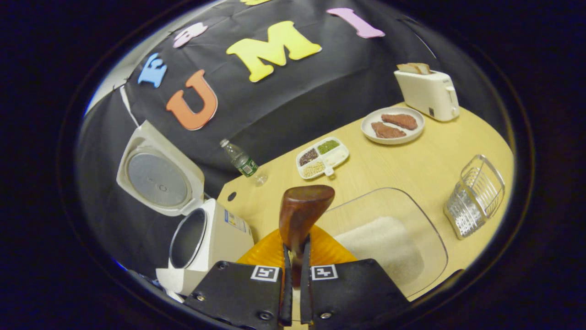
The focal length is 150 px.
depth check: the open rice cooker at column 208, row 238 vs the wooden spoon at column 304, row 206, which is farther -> open rice cooker
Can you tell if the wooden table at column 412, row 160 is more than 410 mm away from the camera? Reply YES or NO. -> NO
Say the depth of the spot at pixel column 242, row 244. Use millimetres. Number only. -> 248
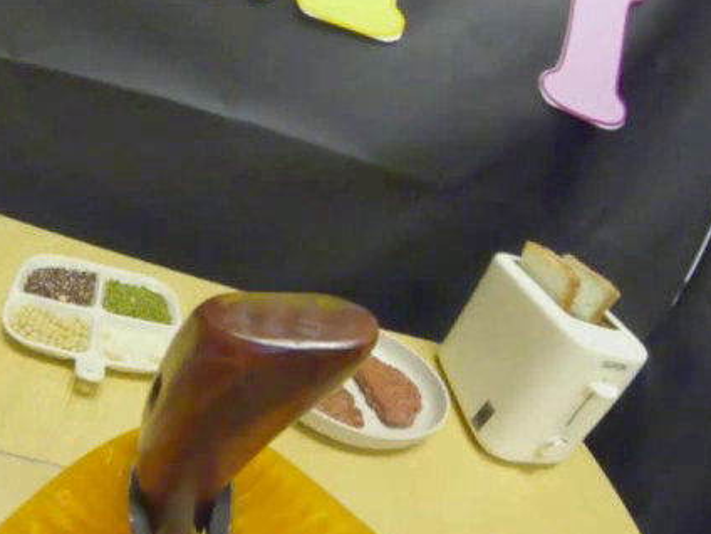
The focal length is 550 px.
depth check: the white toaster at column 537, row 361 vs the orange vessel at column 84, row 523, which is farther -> white toaster
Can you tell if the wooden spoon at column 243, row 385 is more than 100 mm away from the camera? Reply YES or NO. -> NO
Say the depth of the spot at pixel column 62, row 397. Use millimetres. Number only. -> 336
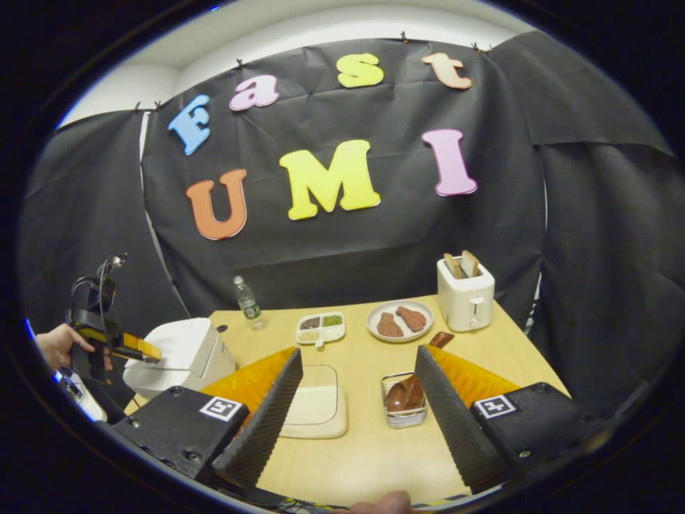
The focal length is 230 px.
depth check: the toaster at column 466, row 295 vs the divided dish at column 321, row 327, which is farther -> divided dish
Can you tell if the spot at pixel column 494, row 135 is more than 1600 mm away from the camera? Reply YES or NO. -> NO
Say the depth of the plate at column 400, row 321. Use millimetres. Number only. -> 657
